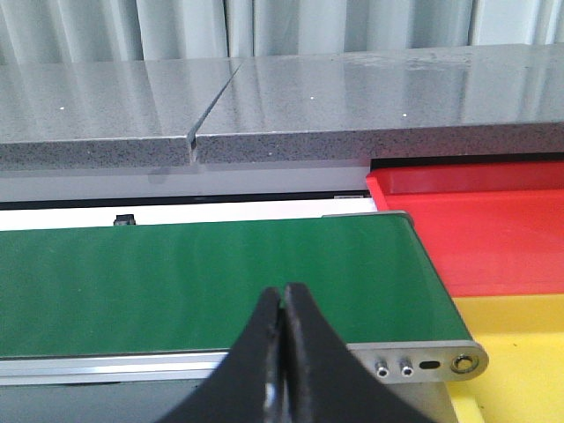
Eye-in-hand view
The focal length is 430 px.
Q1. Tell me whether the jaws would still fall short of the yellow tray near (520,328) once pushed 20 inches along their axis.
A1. No.

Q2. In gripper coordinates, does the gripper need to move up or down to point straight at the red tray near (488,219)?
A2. down

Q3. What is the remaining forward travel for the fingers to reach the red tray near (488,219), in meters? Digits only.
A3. 0.362

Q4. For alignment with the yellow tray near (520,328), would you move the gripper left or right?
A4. right

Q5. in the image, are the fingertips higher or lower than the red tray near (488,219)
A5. Lower.

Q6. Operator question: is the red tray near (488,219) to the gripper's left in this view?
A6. No.

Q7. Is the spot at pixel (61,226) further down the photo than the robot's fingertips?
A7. No.

